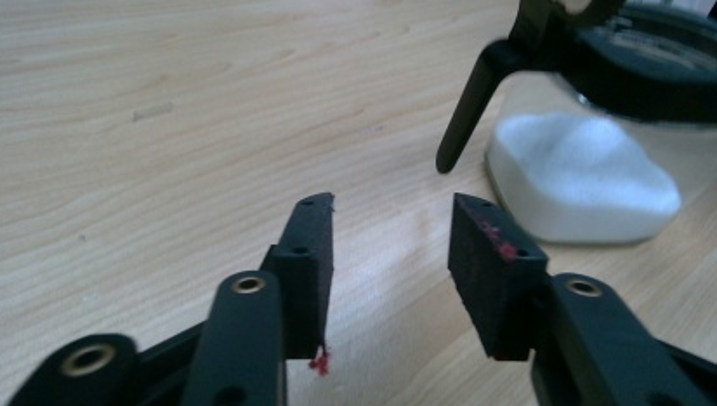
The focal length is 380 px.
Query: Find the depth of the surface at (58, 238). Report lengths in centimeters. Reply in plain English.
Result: The range from the camera to the surface at (58, 238) is 15.0 cm.
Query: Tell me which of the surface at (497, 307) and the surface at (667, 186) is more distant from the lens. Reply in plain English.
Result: Of the surface at (497, 307) and the surface at (667, 186), the camera is farther from the surface at (667, 186).
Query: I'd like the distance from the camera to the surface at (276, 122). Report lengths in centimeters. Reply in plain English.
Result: The distance between the lens and the surface at (276, 122) is 21.9 cm.
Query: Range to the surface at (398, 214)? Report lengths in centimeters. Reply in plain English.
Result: From the viewpoint of this photo, the surface at (398, 214) is 17.6 cm away.
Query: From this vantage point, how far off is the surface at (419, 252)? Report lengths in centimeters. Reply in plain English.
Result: Relative to the camera, the surface at (419, 252) sits at a depth of 16.1 cm.
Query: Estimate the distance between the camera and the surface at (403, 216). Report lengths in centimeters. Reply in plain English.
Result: Along the camera's viewing axis, the surface at (403, 216) is 17.5 cm out.
